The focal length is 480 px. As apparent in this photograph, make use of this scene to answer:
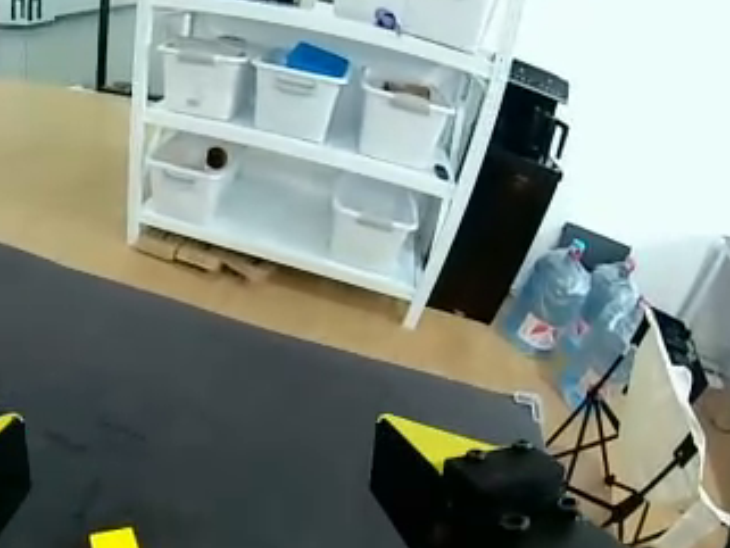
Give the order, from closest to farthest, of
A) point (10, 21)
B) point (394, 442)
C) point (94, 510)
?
point (394, 442) < point (94, 510) < point (10, 21)

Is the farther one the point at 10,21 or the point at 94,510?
the point at 10,21

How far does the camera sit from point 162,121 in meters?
1.453

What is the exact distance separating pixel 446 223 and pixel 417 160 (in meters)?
0.234

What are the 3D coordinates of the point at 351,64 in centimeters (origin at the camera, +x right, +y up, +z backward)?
(-1.6, 78.8, -171.6)

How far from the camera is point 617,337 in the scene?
5.164 ft

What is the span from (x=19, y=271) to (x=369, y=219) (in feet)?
4.184

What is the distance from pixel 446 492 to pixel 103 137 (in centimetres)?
292.5

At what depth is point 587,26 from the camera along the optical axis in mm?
1729

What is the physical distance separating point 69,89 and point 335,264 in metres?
2.827

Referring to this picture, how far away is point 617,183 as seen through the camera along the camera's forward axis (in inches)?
81.53

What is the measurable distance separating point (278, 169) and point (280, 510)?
1.873m

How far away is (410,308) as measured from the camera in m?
1.799

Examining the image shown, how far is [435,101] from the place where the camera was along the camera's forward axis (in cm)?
148.5

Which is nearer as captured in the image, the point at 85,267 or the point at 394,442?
the point at 394,442

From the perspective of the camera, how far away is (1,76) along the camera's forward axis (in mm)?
2938

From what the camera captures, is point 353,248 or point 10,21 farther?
point 10,21

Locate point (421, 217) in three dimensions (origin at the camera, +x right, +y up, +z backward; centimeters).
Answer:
(22.5, 21.5, -185.6)

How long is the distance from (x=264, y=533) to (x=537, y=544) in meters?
0.319

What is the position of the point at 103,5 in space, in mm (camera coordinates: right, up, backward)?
(-1765, 1990, -2710)

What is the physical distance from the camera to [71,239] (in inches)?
64.34

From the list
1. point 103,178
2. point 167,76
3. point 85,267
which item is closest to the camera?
point 167,76

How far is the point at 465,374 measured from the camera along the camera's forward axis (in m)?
1.720
